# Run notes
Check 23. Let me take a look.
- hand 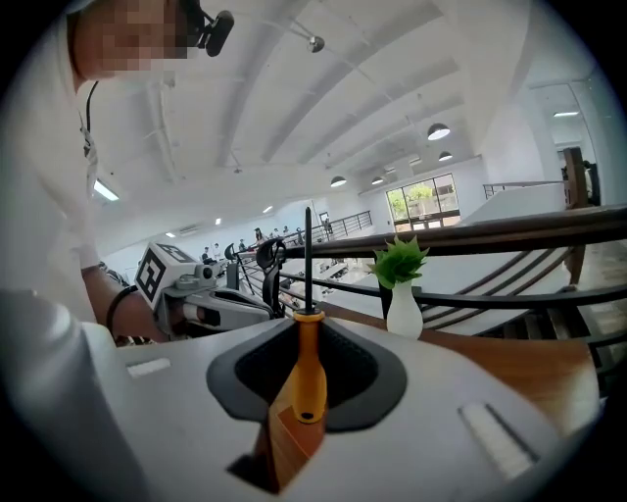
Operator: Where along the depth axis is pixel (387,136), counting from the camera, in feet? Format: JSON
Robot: {"result_ft": 13.0}
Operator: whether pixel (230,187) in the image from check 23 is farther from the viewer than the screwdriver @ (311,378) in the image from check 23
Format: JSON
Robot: {"result": true}
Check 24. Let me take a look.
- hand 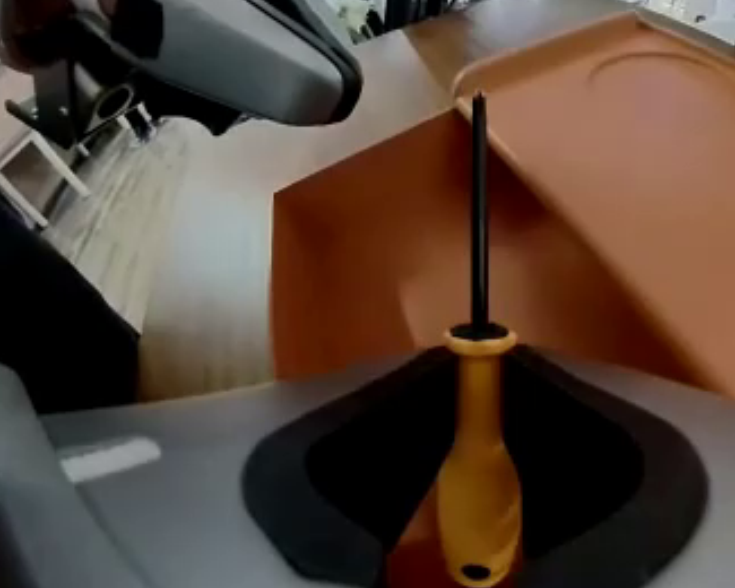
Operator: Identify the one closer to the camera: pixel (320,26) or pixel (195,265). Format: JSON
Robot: {"result": "pixel (320,26)"}
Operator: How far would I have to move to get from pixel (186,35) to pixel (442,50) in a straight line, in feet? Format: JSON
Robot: {"result_ft": 1.2}
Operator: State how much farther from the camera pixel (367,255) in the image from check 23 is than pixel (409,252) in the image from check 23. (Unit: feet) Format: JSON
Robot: {"result_ft": 0.8}
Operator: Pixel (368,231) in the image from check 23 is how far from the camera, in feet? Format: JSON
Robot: {"result_ft": 21.3}
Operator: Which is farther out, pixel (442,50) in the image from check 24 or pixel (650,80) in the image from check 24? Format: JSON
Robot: {"result": "pixel (442,50) in the image from check 24"}
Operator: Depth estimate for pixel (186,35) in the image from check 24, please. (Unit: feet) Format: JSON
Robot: {"result_ft": 0.3}
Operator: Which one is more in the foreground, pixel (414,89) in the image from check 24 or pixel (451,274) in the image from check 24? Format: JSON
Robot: {"result": "pixel (451,274) in the image from check 24"}
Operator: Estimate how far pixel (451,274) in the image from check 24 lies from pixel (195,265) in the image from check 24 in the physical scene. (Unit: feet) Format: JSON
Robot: {"result_ft": 0.7}
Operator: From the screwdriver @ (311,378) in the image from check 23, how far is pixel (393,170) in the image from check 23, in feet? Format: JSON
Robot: {"result_ft": 23.4}
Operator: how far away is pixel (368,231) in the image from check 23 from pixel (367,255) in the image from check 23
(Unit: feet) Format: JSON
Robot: {"result_ft": 21.3}
